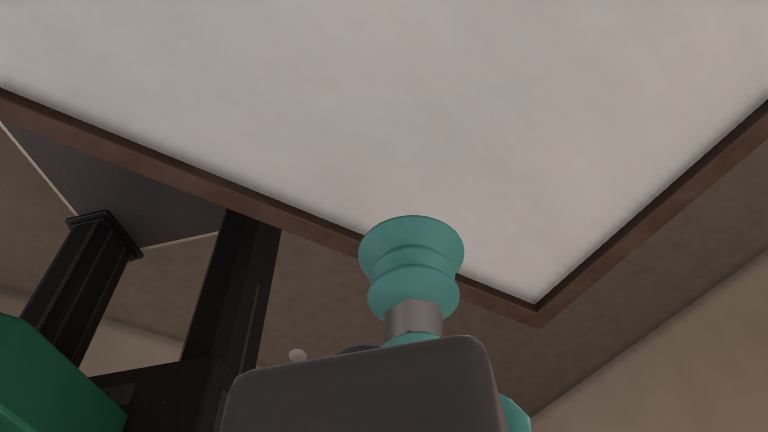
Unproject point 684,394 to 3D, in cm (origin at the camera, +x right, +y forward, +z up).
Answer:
(87.2, 166.9, -51.8)

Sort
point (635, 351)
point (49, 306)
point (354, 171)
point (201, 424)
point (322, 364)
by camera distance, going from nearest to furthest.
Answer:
point (322, 364) < point (354, 171) < point (201, 424) < point (49, 306) < point (635, 351)

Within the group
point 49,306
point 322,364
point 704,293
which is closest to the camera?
point 322,364

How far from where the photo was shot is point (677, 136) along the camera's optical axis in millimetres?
433

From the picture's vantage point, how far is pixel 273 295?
1.728 m

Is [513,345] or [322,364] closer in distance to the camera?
[322,364]

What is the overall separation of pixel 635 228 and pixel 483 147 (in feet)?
0.501

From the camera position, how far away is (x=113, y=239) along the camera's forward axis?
1.185 metres

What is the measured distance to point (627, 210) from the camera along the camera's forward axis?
18.94 inches

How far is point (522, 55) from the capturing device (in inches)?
15.32

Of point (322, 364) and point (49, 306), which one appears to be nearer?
point (322, 364)

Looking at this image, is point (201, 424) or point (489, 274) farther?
point (201, 424)

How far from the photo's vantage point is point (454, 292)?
0.403 feet

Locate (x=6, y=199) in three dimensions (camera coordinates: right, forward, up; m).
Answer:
(-0.970, 1.478, 0.042)

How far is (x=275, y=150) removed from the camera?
17.30 inches

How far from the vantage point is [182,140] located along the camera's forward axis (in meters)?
0.433

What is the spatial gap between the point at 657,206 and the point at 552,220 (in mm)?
82

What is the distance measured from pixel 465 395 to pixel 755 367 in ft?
5.879

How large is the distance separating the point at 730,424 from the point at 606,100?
1481mm

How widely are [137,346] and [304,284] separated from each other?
57.8 cm

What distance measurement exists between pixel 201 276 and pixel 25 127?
4.306 feet

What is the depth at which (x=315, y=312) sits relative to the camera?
70.15 inches

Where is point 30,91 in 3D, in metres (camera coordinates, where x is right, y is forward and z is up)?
(-0.249, 0.405, 0.088)
